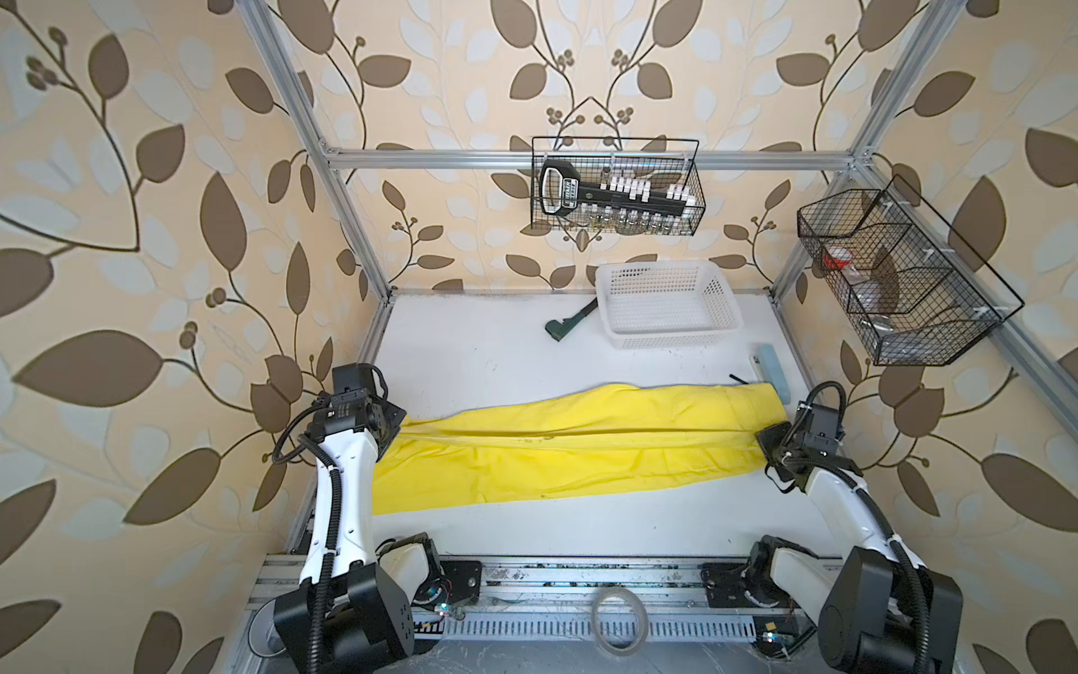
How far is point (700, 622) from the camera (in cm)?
72.2
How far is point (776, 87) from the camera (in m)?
0.836
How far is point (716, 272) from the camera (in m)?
1.156
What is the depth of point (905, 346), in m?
0.657
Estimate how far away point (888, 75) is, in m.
0.816
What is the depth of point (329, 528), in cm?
43.1
